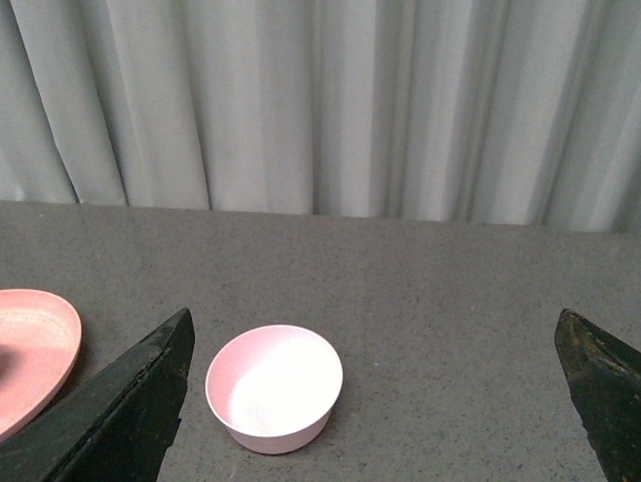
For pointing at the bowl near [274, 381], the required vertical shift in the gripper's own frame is down.
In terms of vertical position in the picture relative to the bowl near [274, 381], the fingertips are further up.
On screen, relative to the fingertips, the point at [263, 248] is higher.
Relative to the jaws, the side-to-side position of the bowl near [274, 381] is 64 mm to the left.
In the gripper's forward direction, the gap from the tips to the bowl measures 226 mm.
